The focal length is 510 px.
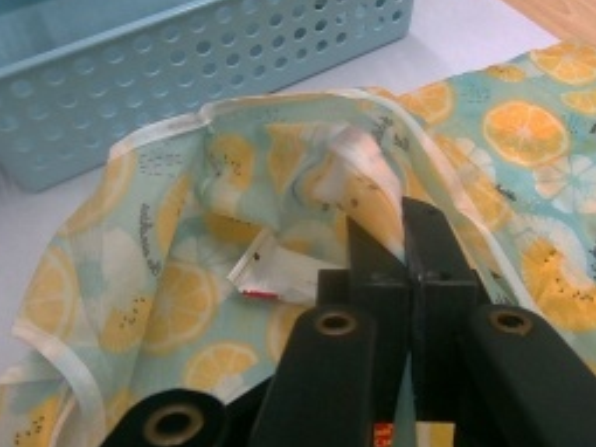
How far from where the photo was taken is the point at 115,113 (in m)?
0.29

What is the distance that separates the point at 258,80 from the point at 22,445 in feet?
0.73

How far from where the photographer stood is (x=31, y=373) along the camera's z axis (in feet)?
0.76

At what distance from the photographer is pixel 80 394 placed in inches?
7.30

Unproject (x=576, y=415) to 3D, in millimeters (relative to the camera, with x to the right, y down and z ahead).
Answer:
(30, 21, 52)

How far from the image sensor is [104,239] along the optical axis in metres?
0.20

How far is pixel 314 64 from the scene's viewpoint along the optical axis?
13.01 inches

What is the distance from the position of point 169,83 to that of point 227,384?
6.56 inches

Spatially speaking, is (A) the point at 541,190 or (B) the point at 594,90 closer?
(A) the point at 541,190

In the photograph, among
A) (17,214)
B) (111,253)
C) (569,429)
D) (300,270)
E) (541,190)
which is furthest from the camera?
(17,214)

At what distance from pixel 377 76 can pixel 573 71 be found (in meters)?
0.13

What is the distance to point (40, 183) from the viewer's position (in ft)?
0.98

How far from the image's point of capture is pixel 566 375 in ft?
0.19

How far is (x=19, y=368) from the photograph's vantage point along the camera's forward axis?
235 mm

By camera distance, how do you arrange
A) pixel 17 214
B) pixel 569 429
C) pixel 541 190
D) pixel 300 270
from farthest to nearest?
pixel 17 214 → pixel 541 190 → pixel 300 270 → pixel 569 429

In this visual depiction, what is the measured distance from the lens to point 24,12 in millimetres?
407

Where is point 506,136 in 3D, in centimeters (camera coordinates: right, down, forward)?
(12.3, -5.1, 28.8)

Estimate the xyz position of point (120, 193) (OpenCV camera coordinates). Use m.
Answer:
(-0.069, -0.012, 0.205)

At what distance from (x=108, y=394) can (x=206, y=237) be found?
9.4 cm

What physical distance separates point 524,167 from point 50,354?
24.5cm

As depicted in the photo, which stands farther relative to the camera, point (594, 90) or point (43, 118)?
point (594, 90)

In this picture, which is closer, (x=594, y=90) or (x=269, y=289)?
(x=269, y=289)

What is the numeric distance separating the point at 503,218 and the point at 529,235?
15 millimetres
